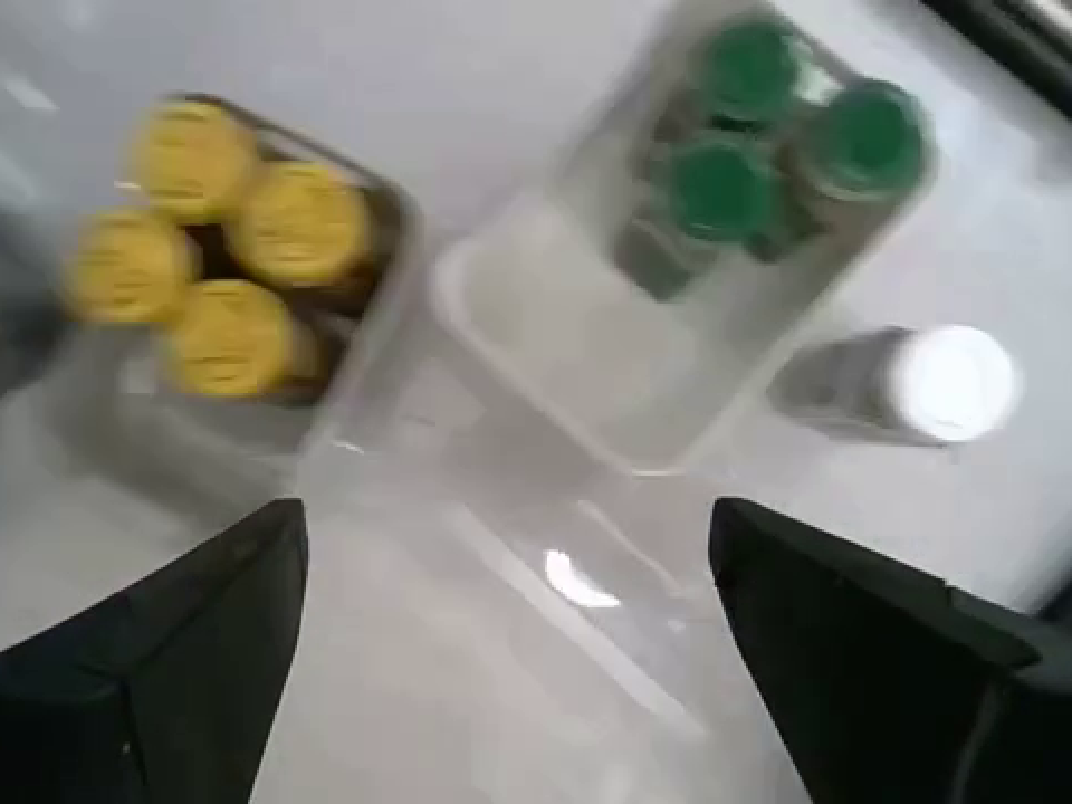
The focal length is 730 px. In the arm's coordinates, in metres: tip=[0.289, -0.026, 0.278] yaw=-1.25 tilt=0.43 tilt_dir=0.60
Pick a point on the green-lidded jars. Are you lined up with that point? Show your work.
Green-lidded jars: pixel (724, 188)
Going straight down, the gripper lands at: (532, 465)
Offset right in the picture ~ 0.073 m
Offset up in the picture ~ 0.109 m
Picture right, in the arm's axes = (cos(yaw), sin(yaw)) = (cos(-1.25), sin(-1.25)) = (0.315, -0.949)
Picture up, in the arm's axes = (-sin(yaw), cos(yaw)) = (0.949, 0.315)
Move = offset right * picture right + offset up * picture up = 0.073 * (0.315, -0.949) + 0.109 * (0.949, 0.315) = (0.126, -0.035) m
Target = tip + move = (0.289, -0.026) + (0.126, -0.035) = (0.415, -0.061) m
Distance to move = sqrt(0.126**2 + (-0.035)**2) = 0.131 m
Lined up (within 0.02 m)? 0.131 >= 0.02, so no
